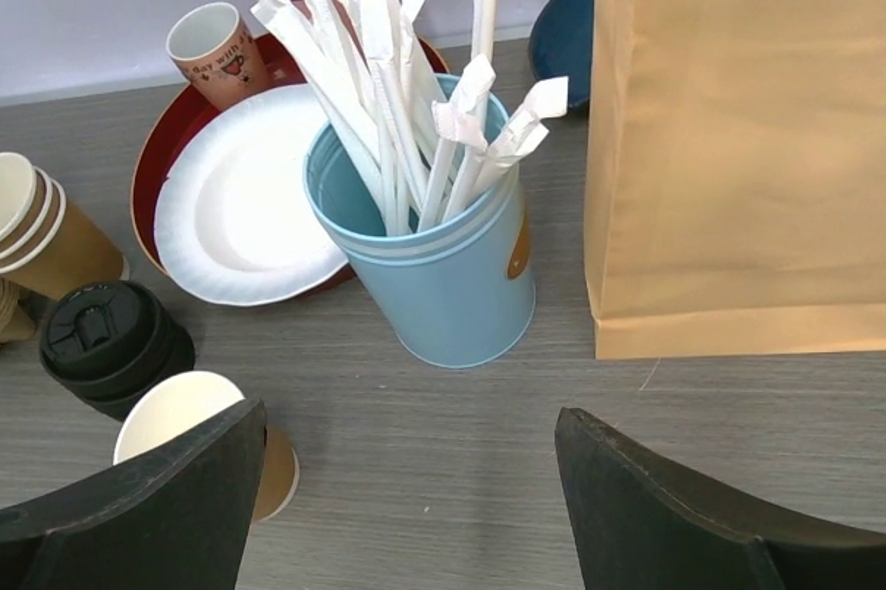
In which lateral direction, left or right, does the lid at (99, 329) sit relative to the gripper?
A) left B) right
A
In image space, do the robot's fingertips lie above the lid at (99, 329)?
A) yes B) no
B
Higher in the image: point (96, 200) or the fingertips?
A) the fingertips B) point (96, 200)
B
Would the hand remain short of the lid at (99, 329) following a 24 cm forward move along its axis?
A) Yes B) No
B
